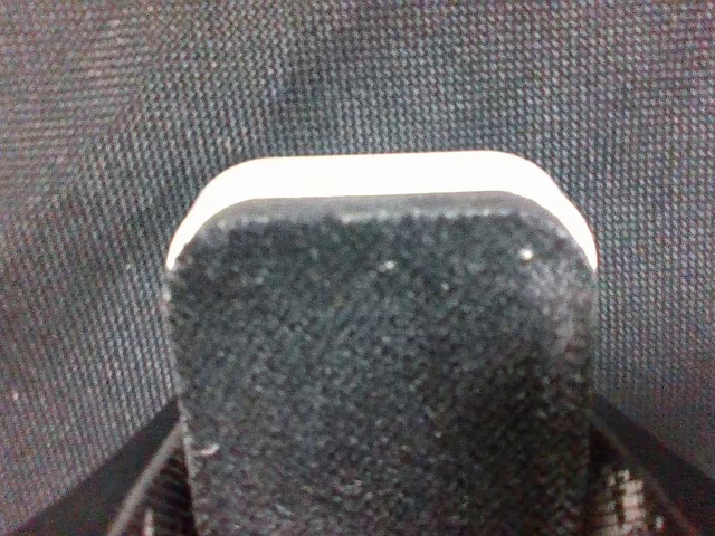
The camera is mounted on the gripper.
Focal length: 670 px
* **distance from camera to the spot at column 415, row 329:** 78 mm
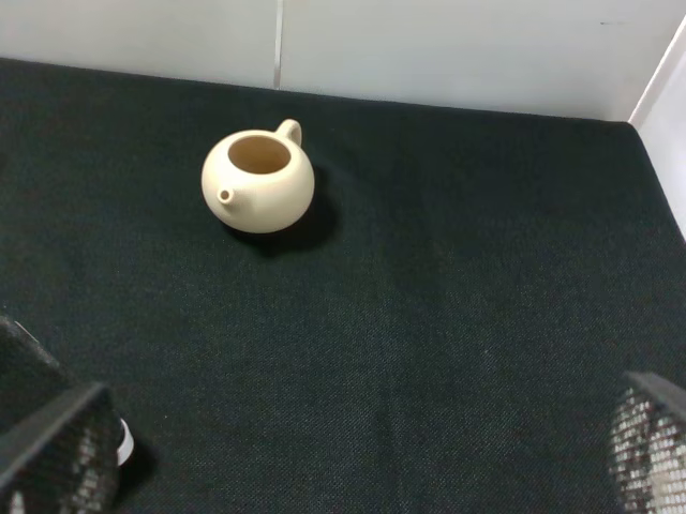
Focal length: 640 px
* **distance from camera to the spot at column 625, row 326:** 477 mm
